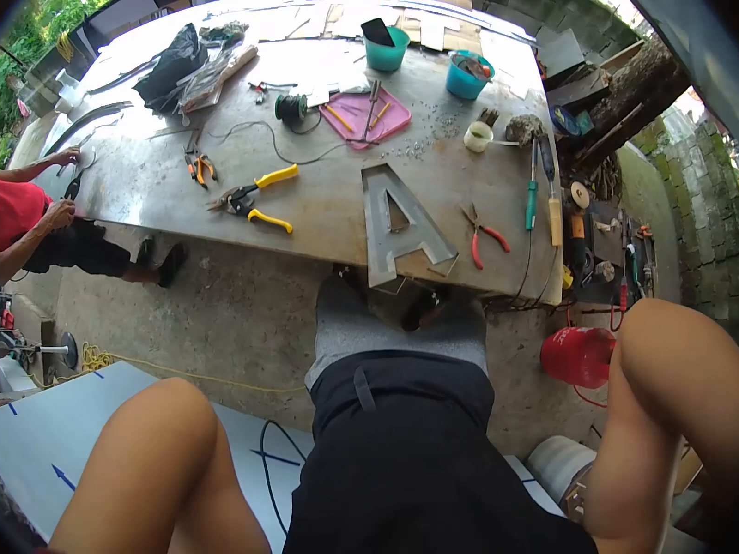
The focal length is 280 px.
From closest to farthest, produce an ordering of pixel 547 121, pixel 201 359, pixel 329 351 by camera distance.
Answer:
pixel 329 351
pixel 547 121
pixel 201 359

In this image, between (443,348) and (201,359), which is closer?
(443,348)

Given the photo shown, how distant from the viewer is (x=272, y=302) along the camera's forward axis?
131.4 cm

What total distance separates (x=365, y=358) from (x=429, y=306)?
2.531 ft

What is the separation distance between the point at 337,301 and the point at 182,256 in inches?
42.61

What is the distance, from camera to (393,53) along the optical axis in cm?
61.7

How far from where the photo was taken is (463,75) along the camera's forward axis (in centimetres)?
57.4

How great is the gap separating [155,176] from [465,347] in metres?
0.96

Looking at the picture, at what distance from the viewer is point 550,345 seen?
1.27 metres

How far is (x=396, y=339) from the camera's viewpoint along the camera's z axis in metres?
0.62

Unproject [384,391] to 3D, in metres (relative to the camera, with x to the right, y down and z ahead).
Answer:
(0.026, 0.200, 0.470)

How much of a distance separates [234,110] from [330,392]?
0.78m

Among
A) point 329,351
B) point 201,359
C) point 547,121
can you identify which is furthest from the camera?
point 201,359

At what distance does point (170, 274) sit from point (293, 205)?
114.1cm

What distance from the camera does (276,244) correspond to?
1.972 ft

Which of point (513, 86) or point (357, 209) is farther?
point (513, 86)

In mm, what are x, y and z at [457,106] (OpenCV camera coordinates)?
(248, -477, 667)

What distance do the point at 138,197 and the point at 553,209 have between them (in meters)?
1.15

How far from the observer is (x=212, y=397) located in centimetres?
125.4

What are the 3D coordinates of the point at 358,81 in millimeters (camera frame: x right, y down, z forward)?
(-28, -540, 651)

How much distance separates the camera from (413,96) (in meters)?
0.67

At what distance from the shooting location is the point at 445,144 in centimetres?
64.7

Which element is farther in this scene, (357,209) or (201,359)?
(201,359)
